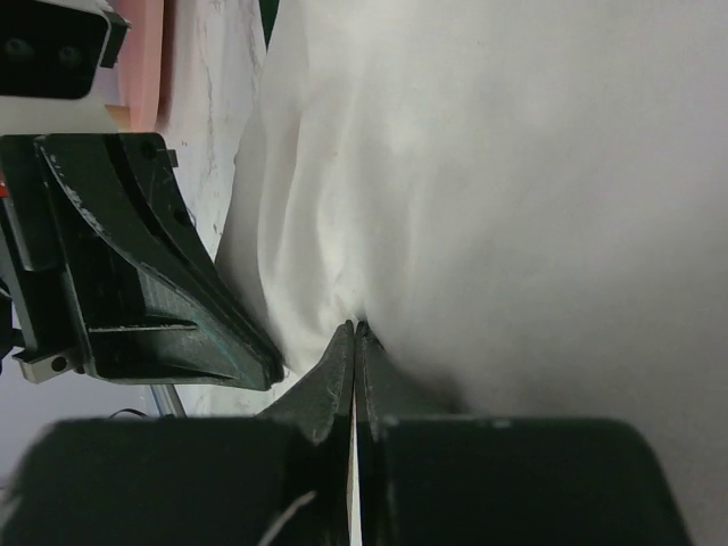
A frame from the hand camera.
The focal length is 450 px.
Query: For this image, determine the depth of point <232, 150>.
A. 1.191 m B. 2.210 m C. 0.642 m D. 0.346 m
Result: D
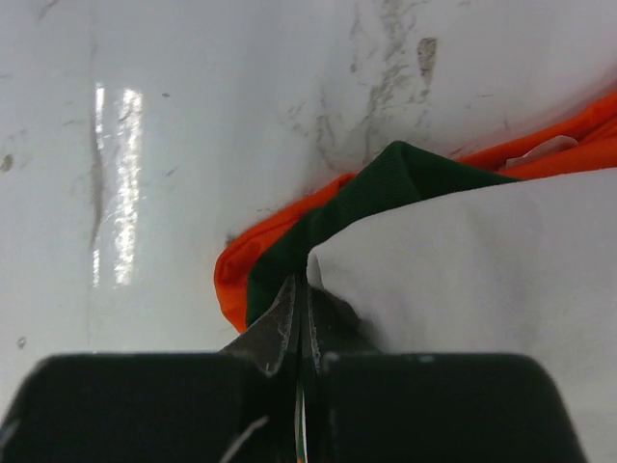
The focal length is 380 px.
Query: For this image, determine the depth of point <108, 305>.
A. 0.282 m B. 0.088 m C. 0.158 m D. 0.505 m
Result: C
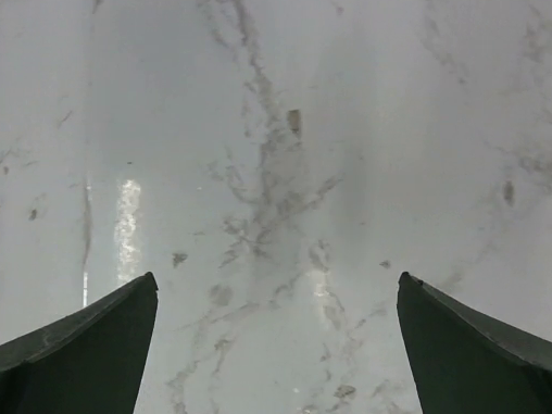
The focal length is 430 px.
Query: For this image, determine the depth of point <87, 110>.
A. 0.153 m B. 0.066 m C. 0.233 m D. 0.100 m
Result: C
